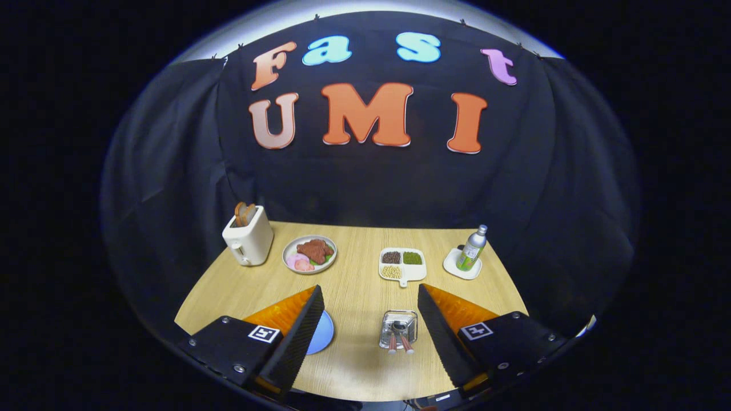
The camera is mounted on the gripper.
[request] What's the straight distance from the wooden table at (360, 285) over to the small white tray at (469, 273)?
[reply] ~35.6 centimetres
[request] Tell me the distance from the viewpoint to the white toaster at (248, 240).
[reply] ~50.4 centimetres
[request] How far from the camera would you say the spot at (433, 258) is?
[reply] ~62.3 centimetres
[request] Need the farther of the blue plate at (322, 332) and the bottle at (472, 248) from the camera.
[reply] the bottle
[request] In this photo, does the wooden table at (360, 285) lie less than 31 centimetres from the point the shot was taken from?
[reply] nope
